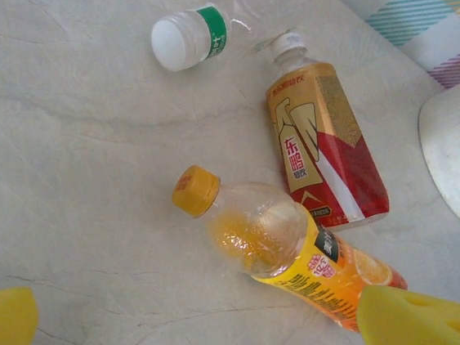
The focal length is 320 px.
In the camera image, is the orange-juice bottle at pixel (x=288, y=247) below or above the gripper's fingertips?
Above

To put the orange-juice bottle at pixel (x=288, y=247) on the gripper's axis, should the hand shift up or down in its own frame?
Down

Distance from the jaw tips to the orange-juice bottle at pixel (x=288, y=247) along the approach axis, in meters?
0.094 meters

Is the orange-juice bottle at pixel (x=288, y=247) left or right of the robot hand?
Right

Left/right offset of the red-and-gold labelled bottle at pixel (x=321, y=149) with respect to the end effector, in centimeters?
10.2 centimeters to the right

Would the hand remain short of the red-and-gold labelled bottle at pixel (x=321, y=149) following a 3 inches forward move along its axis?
Yes

